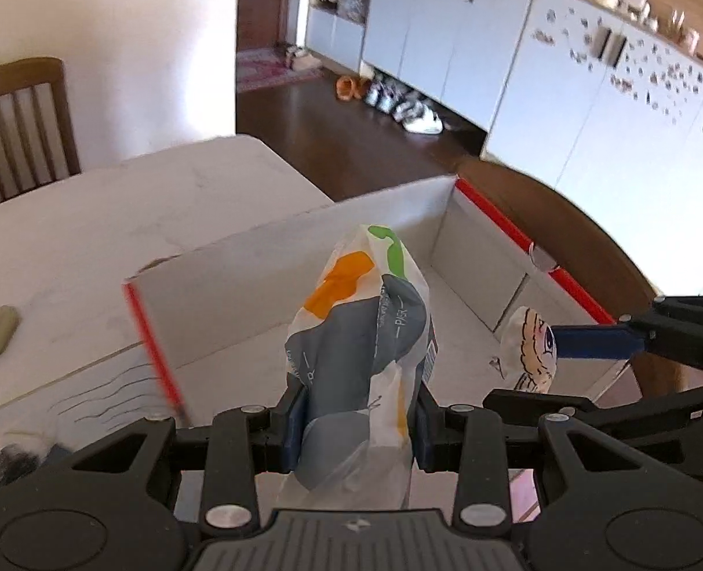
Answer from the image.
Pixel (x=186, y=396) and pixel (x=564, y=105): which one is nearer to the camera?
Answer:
pixel (x=186, y=396)
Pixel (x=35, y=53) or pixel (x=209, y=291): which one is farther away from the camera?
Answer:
pixel (x=35, y=53)
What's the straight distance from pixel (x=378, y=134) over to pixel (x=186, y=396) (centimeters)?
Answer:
208.9
